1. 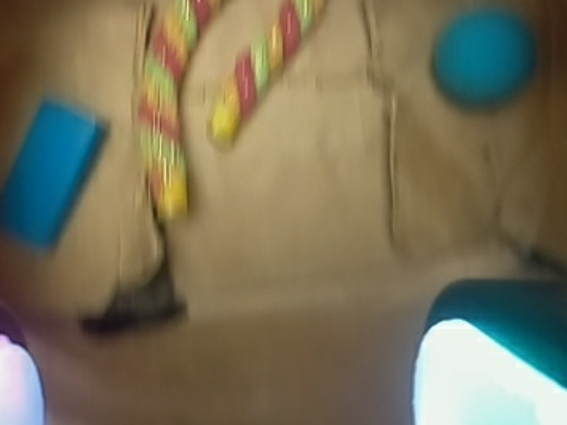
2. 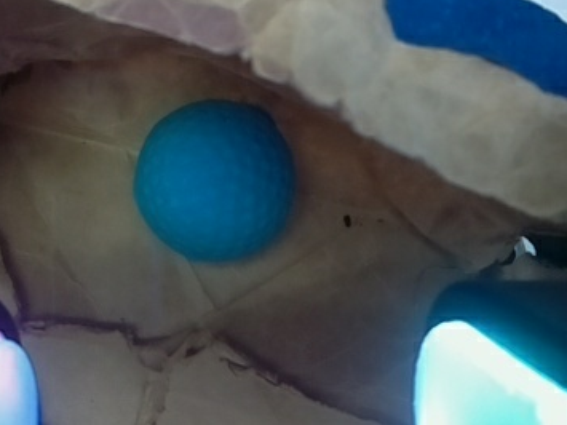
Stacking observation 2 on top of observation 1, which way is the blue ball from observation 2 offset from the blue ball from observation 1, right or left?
Left
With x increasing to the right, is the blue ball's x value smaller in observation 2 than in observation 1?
Yes
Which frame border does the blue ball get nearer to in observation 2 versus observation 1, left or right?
Left
